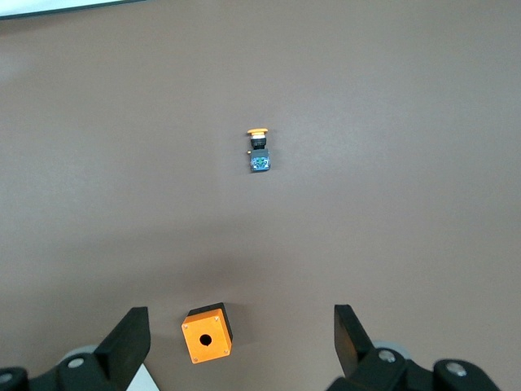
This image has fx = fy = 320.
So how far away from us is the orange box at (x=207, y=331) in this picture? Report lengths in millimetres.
564
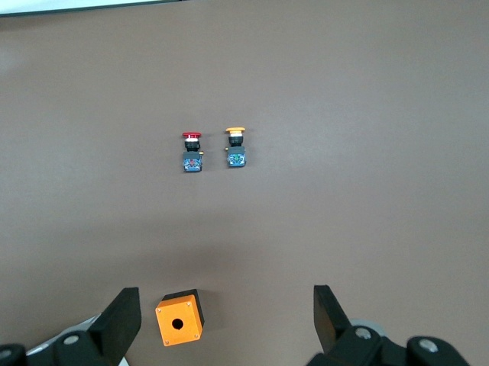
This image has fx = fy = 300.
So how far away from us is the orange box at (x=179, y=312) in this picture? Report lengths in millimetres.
558
